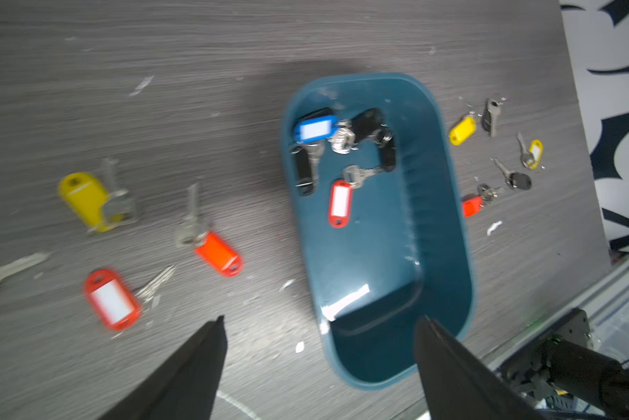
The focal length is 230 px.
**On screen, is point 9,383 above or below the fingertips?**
Below.

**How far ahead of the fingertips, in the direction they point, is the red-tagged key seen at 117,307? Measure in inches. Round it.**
3

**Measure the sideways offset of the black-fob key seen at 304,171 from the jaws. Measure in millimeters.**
10 to the left

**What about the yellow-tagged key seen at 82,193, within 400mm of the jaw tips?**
Yep.

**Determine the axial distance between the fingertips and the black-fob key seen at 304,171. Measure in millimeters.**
160

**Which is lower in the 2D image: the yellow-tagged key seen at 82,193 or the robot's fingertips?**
The robot's fingertips.

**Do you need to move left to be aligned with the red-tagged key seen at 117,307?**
Yep.

